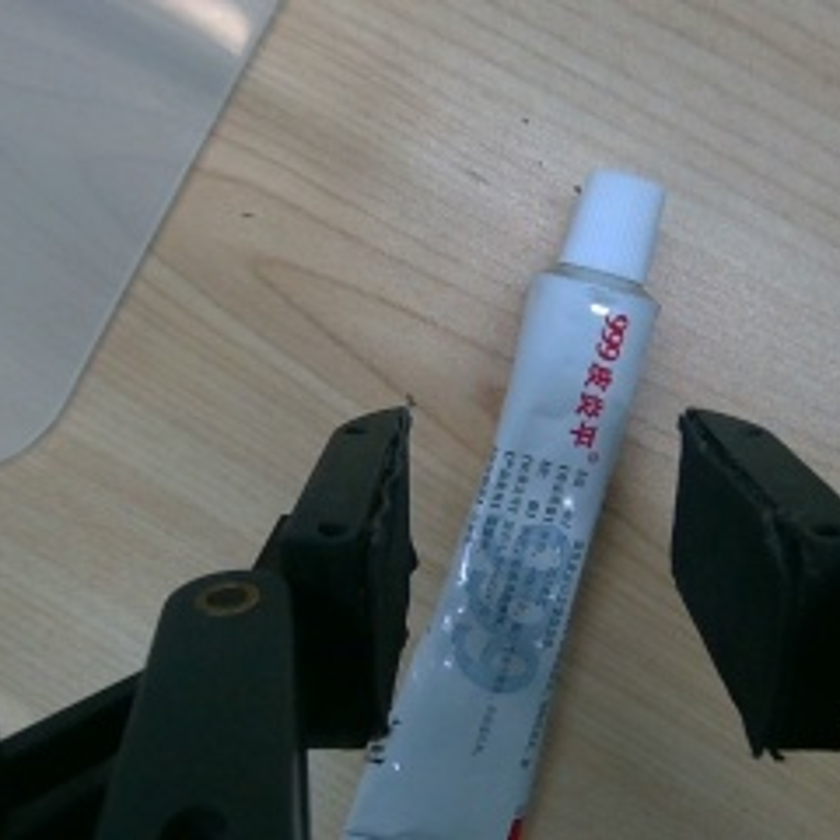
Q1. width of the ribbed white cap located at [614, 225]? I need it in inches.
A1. 0.5 in

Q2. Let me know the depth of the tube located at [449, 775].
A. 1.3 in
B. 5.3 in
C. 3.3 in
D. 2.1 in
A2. B

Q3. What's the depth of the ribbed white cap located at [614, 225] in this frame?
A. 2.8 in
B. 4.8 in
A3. B

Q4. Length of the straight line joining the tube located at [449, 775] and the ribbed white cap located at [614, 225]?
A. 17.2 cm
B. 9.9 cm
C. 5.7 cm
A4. B

